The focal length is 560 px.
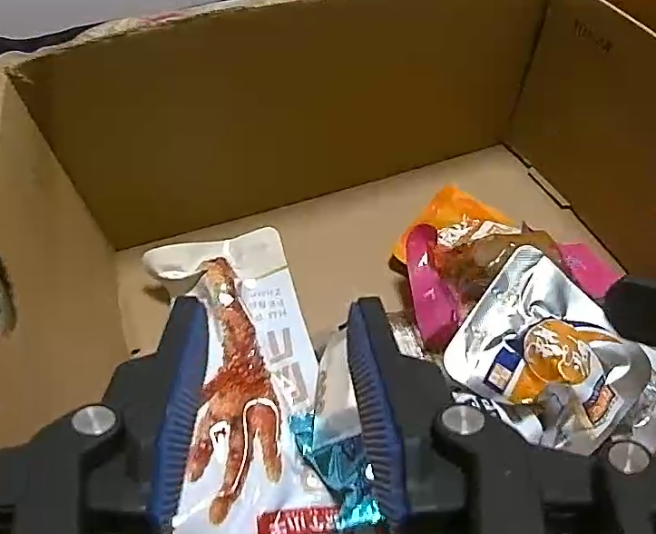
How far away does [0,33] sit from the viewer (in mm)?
1521

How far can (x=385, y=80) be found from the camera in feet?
0.934

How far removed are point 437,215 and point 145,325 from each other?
164 millimetres

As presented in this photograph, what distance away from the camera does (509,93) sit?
33.0 centimetres

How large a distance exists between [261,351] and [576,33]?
0.793 ft

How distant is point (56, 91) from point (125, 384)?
17.9 cm

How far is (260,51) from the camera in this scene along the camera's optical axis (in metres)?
0.244

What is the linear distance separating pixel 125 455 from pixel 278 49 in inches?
8.46

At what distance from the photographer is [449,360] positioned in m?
0.209

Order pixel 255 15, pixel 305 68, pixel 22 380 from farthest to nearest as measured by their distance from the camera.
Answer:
pixel 305 68 → pixel 255 15 → pixel 22 380

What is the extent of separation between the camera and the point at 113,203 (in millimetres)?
271

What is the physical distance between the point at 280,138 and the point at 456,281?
117 mm

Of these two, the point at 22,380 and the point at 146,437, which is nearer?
the point at 146,437

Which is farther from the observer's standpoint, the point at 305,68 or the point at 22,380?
the point at 305,68

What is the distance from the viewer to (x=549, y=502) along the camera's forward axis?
72 millimetres

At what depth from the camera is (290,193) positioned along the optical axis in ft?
1.034

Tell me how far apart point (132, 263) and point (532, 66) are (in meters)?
0.266

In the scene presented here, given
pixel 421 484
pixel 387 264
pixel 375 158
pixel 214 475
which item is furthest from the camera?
pixel 375 158

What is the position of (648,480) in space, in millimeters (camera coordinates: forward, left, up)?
(68, -47, -33)

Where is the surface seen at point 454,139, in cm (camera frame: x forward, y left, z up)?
(33.8, -8.0, 7.8)

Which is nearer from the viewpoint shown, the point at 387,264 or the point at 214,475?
the point at 214,475

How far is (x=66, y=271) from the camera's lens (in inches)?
7.99

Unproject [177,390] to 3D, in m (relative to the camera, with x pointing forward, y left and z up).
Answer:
(0.092, 0.025, -0.022)
